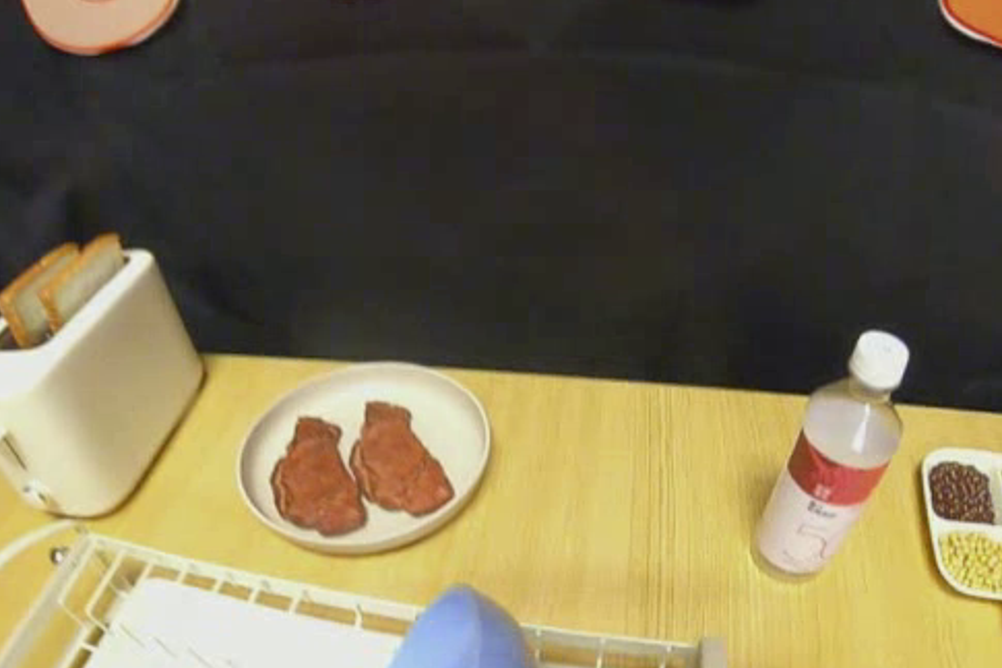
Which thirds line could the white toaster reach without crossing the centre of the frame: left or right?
left
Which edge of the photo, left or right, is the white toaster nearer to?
left
